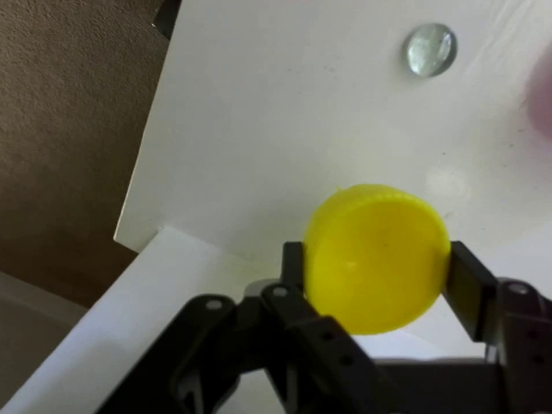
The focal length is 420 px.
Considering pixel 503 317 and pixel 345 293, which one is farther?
pixel 345 293

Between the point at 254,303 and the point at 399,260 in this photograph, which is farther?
the point at 399,260

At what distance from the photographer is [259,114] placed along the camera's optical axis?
203 millimetres

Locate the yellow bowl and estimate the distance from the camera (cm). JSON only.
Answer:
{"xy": [379, 261], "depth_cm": 15.6}

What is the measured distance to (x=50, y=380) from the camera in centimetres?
14.3

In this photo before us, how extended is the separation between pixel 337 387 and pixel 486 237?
0.167 m

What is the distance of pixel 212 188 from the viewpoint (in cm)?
22.4

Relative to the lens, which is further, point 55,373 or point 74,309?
point 74,309

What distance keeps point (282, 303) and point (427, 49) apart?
0.129 meters

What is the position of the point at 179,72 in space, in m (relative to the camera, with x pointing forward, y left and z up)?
(0.199, 0.045, 0.063)

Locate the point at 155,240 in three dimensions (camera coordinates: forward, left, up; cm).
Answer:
(22.2, 6.2, -1.7)

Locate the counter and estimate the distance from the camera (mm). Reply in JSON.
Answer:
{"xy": [250, 114], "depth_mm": 203}

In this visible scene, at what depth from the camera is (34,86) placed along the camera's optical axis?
1.250 metres

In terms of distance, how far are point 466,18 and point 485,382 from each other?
5.76 inches

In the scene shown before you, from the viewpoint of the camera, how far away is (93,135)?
4.233 ft

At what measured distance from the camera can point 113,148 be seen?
1298 millimetres

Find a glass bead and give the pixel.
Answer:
[430, 50]

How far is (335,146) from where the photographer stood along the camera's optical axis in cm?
20.4

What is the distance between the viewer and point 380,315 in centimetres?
16.1
